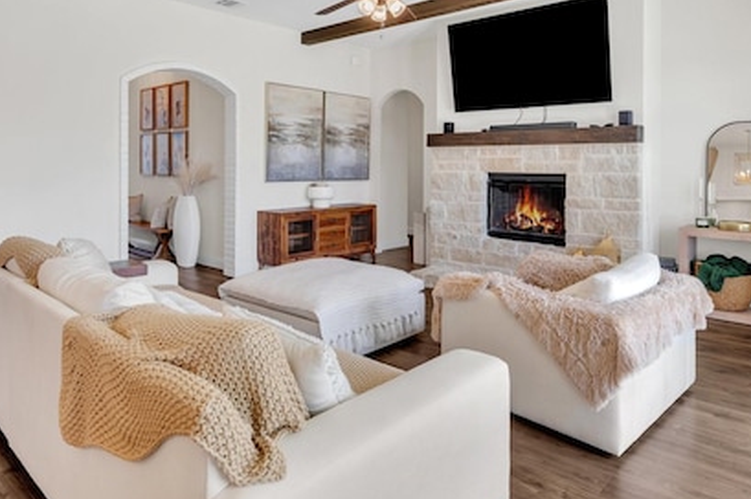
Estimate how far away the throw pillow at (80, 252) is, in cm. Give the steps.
Endpoints: (56, 246), (109, 264)
Physical span ≈ 31.1 cm
Apparent span = √((109 - 56)² + (264 - 246)²) = 56 px
Focal length ≈ 550 px
Depth = focal length × physical span / apparent span = 550 × 31.1 / 56 = 305.4 cm
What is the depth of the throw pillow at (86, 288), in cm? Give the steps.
Endpoints: (38, 269), (107, 310)
Physical span ≈ 28.1 cm
Apparent span = √((107 - 38)² + (310 - 269)²) = 80 px
Depth = focal length × physical span / apparent span = 550 × 28.1 / 80 = 193.2 cm
